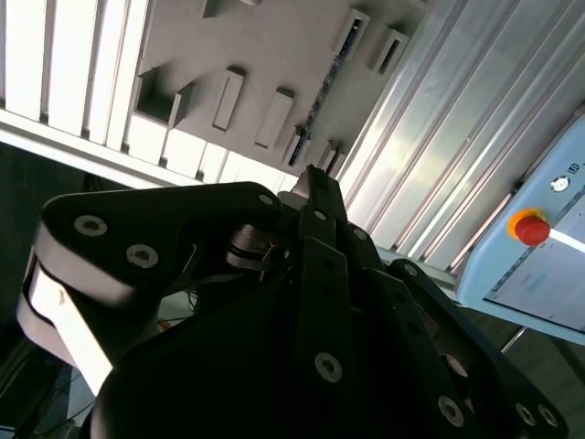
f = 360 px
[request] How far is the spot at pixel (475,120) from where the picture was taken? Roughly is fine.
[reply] 35 cm
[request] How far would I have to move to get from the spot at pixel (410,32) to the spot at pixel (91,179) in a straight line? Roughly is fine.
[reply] 113 cm
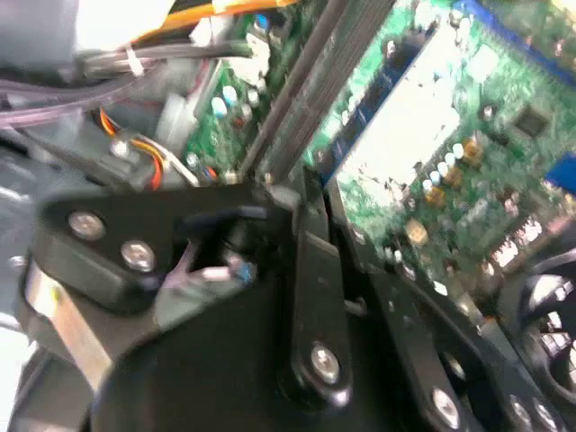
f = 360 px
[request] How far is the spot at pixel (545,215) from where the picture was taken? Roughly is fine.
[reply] 25 cm
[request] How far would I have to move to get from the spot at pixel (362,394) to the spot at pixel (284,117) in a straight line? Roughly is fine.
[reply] 17 cm
